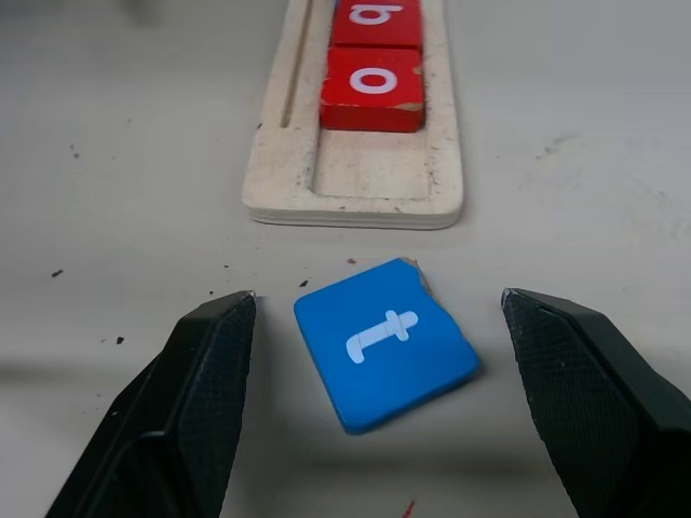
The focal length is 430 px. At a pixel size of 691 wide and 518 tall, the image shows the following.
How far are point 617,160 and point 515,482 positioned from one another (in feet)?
0.320

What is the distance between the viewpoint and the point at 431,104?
0.442ft

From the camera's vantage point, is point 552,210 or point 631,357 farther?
point 552,210

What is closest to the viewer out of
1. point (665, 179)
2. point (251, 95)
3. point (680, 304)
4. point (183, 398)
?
point (183, 398)

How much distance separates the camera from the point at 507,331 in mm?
97

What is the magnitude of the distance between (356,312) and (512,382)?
0.036 metres

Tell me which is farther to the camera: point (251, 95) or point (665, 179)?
point (251, 95)

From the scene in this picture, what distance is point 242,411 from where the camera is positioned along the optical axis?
0.087 m

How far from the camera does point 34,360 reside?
9.6 cm

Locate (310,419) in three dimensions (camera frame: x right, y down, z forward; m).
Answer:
(-0.006, 0.033, 0.087)

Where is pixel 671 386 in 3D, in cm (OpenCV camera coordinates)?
(4.9, 1.9, 6.3)

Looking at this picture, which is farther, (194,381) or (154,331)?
(154,331)

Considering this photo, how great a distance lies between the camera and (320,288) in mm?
104

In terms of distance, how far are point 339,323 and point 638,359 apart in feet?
0.182

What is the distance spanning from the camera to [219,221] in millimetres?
116

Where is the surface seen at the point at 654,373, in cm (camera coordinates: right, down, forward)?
(4.8, 1.8, 6.5)

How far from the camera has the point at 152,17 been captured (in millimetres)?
175

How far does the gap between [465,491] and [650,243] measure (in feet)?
0.261

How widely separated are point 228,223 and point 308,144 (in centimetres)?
3.4

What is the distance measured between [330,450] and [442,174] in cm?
7.7

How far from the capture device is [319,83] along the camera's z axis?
14.2 cm

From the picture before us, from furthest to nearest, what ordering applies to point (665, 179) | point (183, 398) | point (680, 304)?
point (665, 179) → point (680, 304) → point (183, 398)

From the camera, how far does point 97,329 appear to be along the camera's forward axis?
0.100 metres
